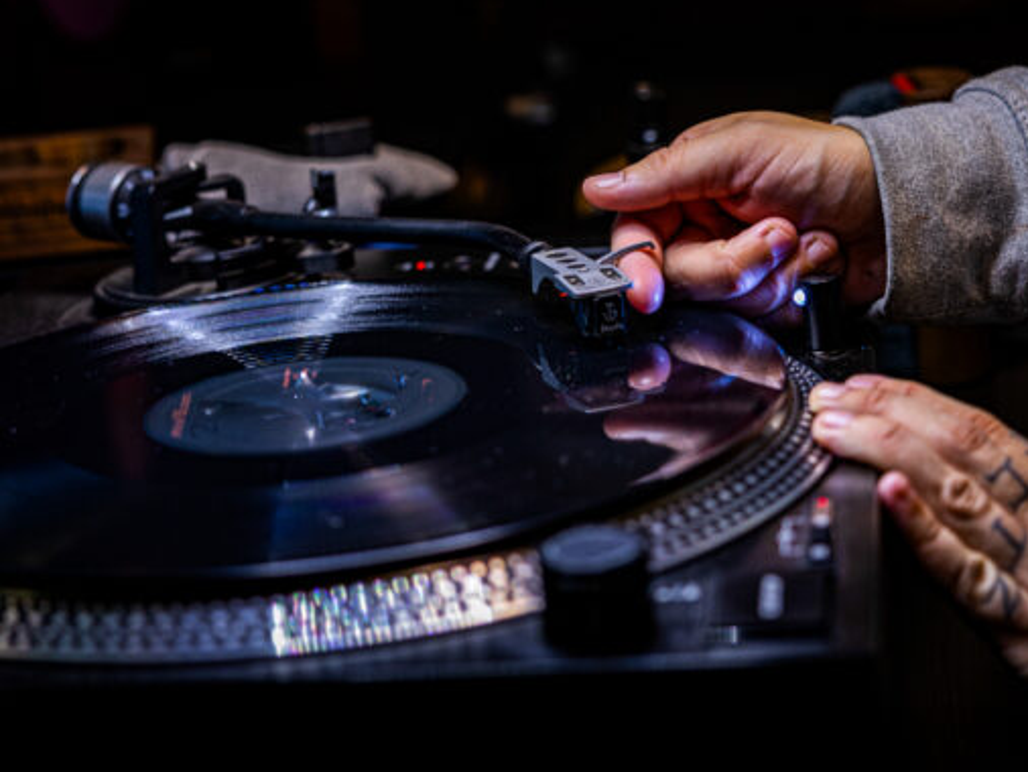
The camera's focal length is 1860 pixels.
Farther one, the round black knob located at (596, 590) or pixel (833, 492)? Reply in plain English.
Answer: Pixel (833, 492) is the more distant one.
what is distance of pixel (638, 500) to the camera
(in cm) Roughly is fine. Reply in plain English.
Answer: It's 56 centimeters away.
Camera-wise, pixel (183, 354) or pixel (376, 610), which is closer? Reply in plain English.
Answer: Looks like pixel (376, 610).
What is the direct line distance between the round black knob located at (596, 590) and pixel (376, 610)? (in cm) Roughly is fine. Reply in plain English.
Answer: Around 7 centimeters, point to point.
Between pixel (638, 500) and pixel (833, 492), how far is it? (in cm) Roughly is fine. Reply in plain English.
Answer: The distance is about 6 centimeters.
